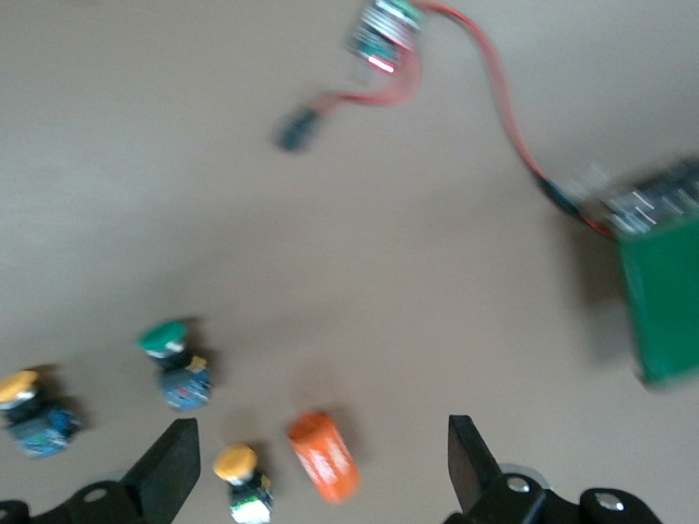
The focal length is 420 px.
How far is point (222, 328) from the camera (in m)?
0.399
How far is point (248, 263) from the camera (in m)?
0.381
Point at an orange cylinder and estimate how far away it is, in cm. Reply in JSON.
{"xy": [319, 447], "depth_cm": 40.1}
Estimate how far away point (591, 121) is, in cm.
36.5
